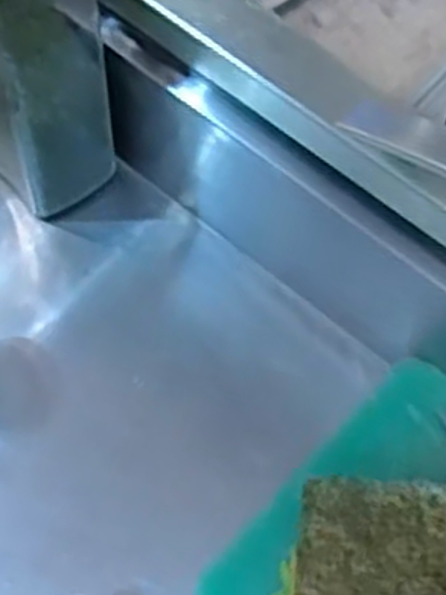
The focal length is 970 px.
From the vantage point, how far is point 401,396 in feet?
1.855

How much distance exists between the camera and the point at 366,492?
19.06 inches

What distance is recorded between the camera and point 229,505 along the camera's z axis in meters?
0.554

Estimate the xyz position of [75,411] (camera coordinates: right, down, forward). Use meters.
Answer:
(-0.089, 0.069, 0.582)

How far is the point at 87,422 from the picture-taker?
0.578 m

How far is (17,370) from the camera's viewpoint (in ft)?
1.947

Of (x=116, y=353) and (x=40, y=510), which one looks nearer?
(x=40, y=510)

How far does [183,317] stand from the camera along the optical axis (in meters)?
0.627

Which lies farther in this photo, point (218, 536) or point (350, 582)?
point (218, 536)

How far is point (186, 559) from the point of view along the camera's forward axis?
536 mm

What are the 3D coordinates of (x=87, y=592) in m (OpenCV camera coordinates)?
(-0.075, 0.163, 0.524)

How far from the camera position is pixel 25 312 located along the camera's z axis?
616 mm

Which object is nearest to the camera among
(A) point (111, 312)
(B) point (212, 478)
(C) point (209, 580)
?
(C) point (209, 580)

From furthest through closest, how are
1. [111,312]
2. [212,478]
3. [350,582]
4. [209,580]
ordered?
[111,312] > [212,478] > [209,580] > [350,582]

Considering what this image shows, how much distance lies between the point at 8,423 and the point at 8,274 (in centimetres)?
10.9

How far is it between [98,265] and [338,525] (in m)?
0.254

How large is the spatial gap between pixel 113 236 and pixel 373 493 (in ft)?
0.872

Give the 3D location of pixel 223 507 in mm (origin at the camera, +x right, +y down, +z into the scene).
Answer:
(0, 122, 553)

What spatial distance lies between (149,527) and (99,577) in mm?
40

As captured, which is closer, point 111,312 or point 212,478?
point 212,478

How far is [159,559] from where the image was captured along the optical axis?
1.758 feet

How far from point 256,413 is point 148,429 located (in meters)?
0.067

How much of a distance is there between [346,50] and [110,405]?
0.861ft
